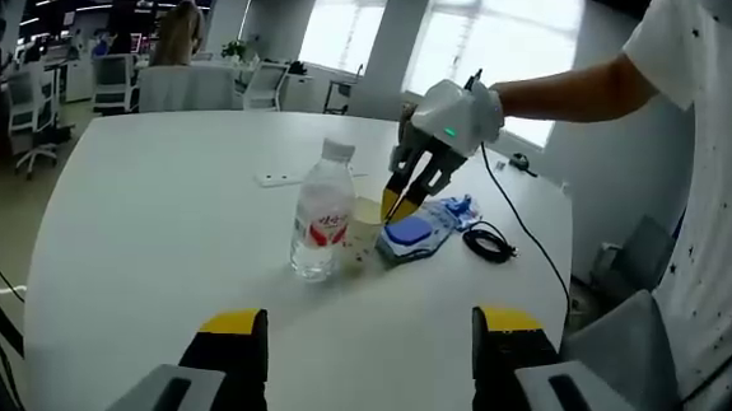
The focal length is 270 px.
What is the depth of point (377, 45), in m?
3.148
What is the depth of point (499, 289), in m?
0.402
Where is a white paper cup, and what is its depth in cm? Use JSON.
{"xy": [364, 228], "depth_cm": 33.1}
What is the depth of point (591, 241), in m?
1.837
